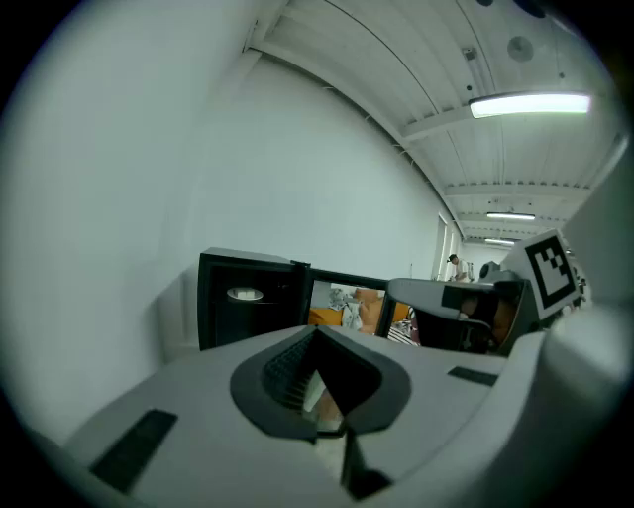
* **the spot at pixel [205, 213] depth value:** 73.1 centimetres
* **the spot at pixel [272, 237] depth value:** 97.2 centimetres
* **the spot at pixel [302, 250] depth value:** 110.1 centimetres
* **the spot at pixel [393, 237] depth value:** 173.1 centimetres
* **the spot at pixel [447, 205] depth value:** 277.1 centimetres
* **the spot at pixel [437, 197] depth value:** 260.1 centimetres
